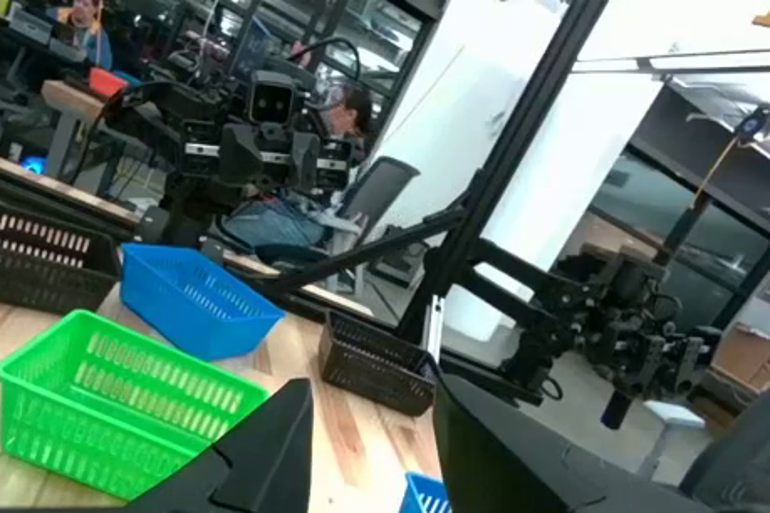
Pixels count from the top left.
<question>Compute the distance along the gripper's forward axis from the finger tips to the blue basket at (x=180, y=292). A rough figure will do. Say it as you would aloud.</question>
<answer>Forty centimetres.</answer>
<question>Left/right offset of the blue basket at (x=180, y=292) with respect to the end effector? A rough figure will do. Say it as you would aloud.</question>
<answer>Fifteen centimetres to the left.</answer>
